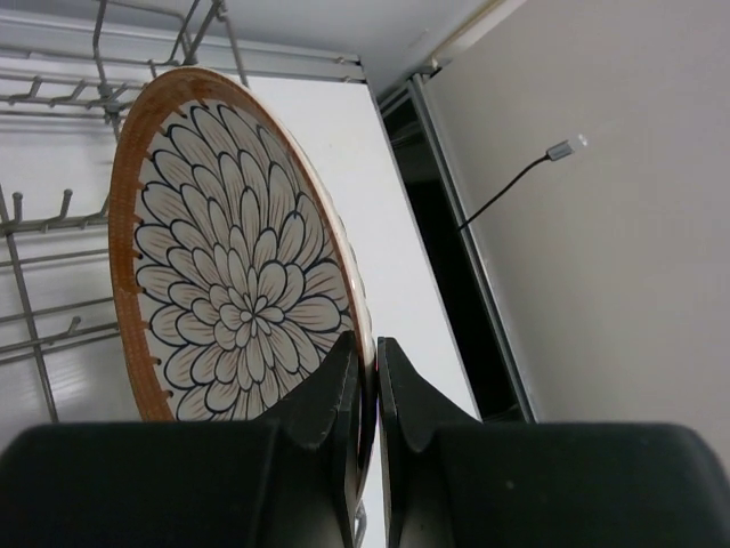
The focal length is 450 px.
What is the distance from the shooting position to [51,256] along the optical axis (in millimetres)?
354

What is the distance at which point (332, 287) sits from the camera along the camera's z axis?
0.161 metres

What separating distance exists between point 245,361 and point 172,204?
86 millimetres

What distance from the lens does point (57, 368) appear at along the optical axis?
0.346 meters

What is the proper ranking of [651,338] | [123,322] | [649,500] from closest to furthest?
[649,500] → [123,322] → [651,338]

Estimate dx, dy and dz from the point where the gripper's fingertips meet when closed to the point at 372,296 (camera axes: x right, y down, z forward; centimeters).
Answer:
(0.2, -0.1, 41.1)

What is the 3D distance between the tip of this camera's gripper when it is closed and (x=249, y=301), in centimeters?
7.4

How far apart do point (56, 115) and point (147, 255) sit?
0.247 metres

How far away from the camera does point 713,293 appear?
57.9cm

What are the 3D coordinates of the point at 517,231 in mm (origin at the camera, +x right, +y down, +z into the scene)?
(248, -84, 773)

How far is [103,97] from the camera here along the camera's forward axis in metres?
0.395

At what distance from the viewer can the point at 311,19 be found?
1.912 ft

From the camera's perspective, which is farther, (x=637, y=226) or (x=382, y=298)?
(x=637, y=226)

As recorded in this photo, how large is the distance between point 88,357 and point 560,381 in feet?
2.305

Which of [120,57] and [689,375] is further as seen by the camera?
[689,375]

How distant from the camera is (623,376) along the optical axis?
0.691 metres

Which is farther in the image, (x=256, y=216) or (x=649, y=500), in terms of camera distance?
(x=256, y=216)

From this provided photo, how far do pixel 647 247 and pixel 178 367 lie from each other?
63.1 cm

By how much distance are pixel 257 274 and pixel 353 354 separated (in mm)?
86

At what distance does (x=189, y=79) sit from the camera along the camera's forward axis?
6.94 inches

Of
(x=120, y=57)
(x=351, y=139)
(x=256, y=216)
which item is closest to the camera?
(x=256, y=216)

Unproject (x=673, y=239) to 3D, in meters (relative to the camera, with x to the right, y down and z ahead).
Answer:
(0.404, -0.054, 0.598)

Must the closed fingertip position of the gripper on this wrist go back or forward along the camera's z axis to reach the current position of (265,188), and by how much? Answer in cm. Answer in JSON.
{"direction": "forward", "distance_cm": 2.7}

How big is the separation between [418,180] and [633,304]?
438 millimetres

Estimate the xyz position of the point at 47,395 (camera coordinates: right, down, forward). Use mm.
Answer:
(-247, 88, 336)

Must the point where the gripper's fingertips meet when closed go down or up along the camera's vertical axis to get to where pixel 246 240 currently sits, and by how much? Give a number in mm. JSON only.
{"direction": "up", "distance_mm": 38}

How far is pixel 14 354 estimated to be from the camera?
33.2 centimetres
